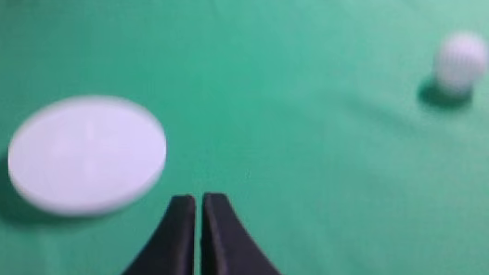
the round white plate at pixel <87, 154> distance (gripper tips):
248 millimetres
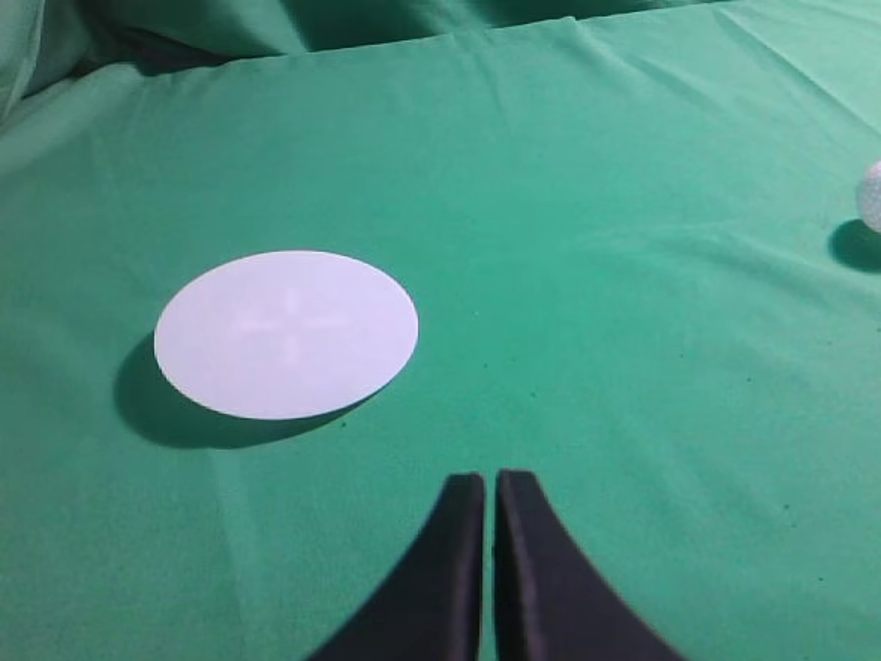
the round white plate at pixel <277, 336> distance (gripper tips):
243 millimetres
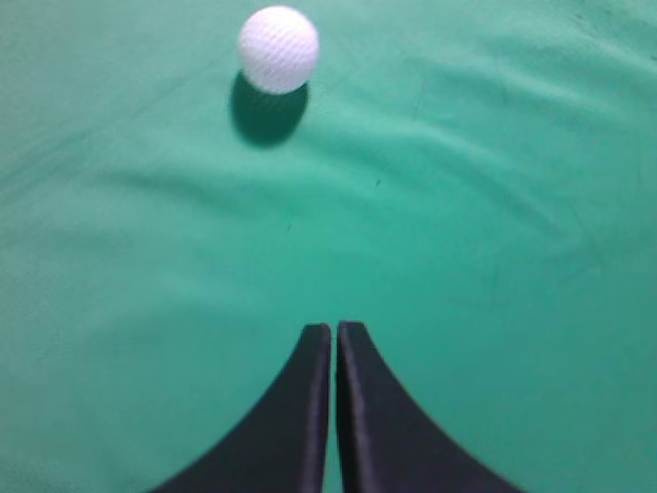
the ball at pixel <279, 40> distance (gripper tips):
163 millimetres
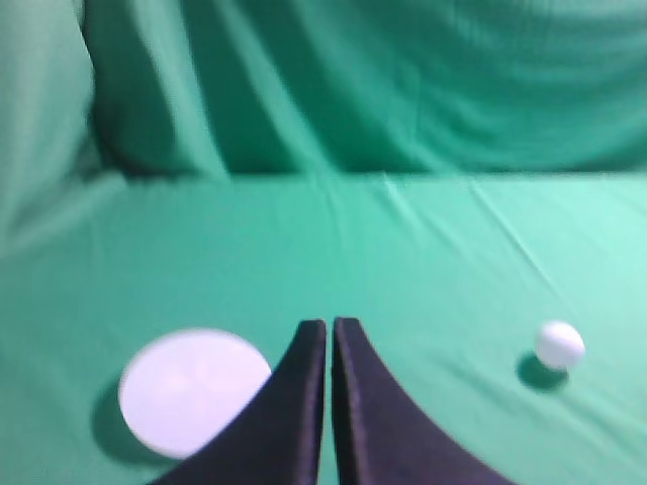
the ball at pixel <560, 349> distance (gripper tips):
370 millimetres
